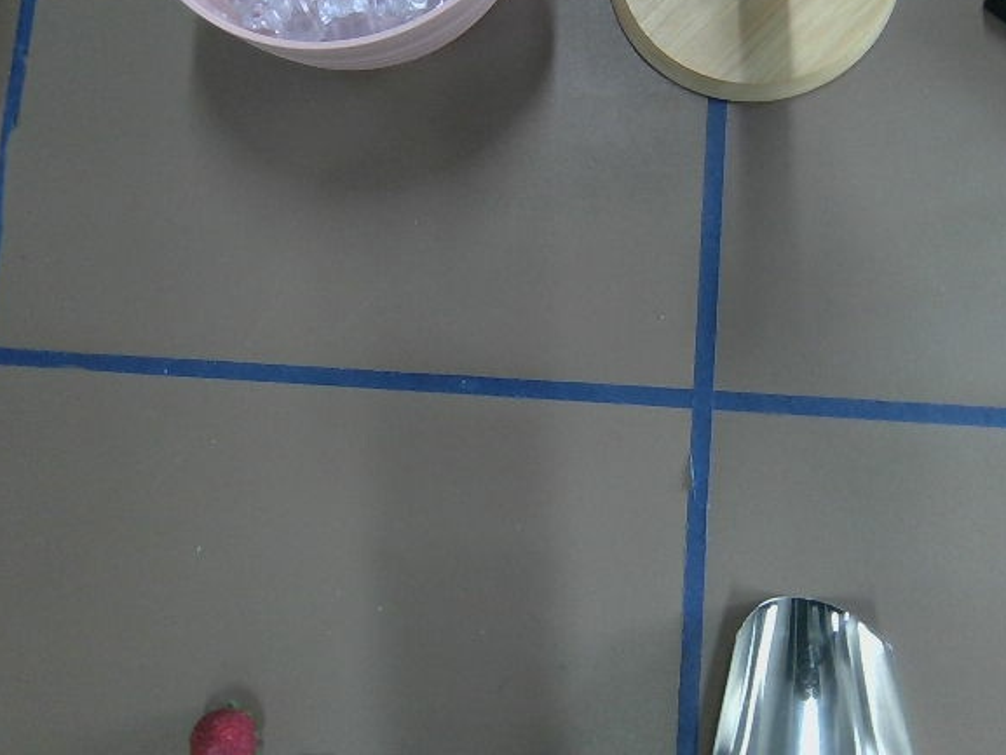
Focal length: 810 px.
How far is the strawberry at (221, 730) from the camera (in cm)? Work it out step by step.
Physical size ≈ 3.0 cm
Edge pixels: (192, 730), (255, 730)
Size in pixels = 255 − 192 = 63 px
Depth = focal length × physical size / size in pixels = 810 × 3.0 / 63 = 38.6 cm
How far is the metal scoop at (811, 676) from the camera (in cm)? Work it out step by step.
Physical size ≈ 7.6 cm
Edge pixels: (729, 676), (893, 676)
Size in pixels = 893 − 729 = 164 px
Depth = focal length × physical size / size in pixels = 810 × 7.6 / 164 = 37.5 cm
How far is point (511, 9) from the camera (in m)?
0.441
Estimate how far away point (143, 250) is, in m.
0.448
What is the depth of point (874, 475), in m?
0.398
